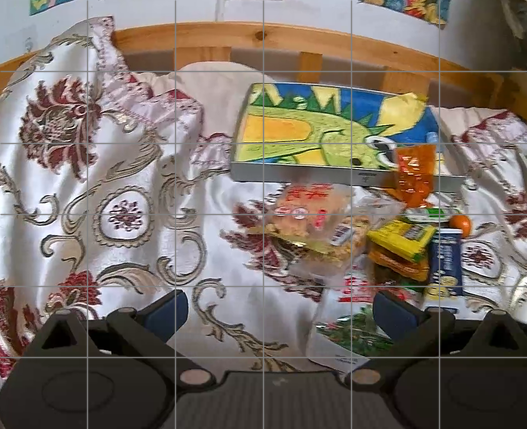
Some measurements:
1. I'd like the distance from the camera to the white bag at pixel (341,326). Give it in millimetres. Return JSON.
{"answer_mm": 206}
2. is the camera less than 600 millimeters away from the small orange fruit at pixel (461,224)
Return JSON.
{"answer": true}
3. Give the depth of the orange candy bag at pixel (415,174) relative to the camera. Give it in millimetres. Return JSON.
{"answer_mm": 344}
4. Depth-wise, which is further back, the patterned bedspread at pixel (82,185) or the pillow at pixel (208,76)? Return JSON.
{"answer": "pillow"}
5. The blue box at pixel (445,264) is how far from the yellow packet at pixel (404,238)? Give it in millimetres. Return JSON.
{"answer_mm": 54}
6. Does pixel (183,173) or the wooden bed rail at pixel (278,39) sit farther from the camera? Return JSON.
{"answer": "wooden bed rail at pixel (278,39)"}
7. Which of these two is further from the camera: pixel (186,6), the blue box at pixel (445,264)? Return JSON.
{"answer": "pixel (186,6)"}
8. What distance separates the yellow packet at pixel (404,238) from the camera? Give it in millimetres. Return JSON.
{"answer_mm": 268}
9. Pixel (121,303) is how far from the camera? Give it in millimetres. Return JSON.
{"answer_mm": 195}
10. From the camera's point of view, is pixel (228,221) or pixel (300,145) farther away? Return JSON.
{"answer": "pixel (300,145)"}
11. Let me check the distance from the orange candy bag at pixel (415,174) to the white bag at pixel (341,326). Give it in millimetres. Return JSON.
{"answer_mm": 242}
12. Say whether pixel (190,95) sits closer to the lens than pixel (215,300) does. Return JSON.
{"answer": false}
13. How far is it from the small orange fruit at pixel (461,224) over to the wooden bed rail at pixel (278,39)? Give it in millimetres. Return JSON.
{"answer_mm": 473}
